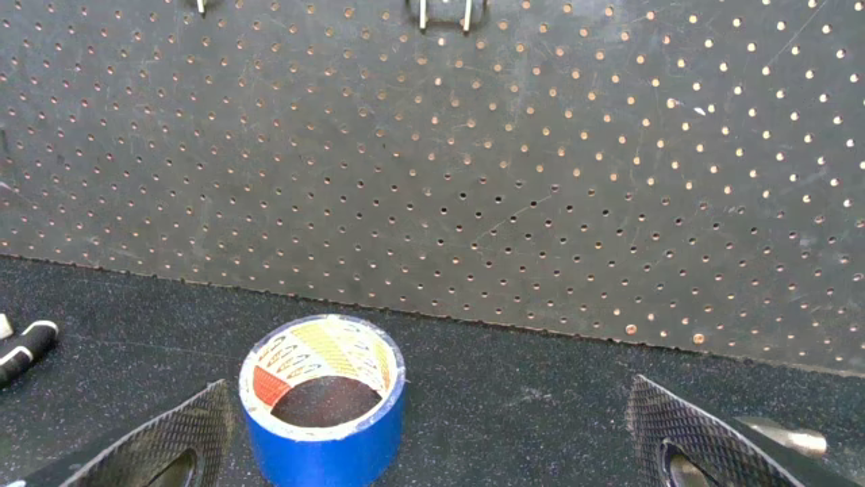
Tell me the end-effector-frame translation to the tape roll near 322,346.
left by 7.4cm / down by 12.3cm / forward by 15.2cm
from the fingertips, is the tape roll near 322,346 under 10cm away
no
